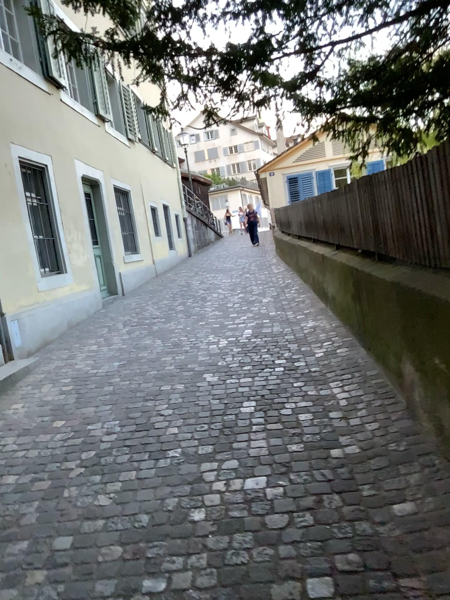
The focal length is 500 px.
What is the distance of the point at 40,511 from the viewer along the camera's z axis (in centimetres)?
241

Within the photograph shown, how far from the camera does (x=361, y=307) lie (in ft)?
13.3

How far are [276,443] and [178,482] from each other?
2.03 ft

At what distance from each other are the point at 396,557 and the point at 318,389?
5.61 ft

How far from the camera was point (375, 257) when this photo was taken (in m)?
3.80

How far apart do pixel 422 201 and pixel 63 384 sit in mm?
3205

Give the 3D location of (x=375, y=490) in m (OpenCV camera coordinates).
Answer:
(0.68, 0.88, 2.25)

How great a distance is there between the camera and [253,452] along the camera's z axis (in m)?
2.76

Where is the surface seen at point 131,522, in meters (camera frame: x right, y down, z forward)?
(-0.42, 1.03, 2.24)

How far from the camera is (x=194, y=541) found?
2064 mm

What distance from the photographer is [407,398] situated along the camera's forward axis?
2863mm

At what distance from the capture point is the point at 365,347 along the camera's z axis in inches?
160

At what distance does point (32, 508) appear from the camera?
2439 mm

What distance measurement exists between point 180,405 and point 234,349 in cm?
135

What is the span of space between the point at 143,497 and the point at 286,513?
0.72m

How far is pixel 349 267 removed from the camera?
4.27 m

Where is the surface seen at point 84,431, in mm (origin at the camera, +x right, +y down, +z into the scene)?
(-919, 908, 3293)

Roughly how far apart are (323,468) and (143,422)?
1.34 meters
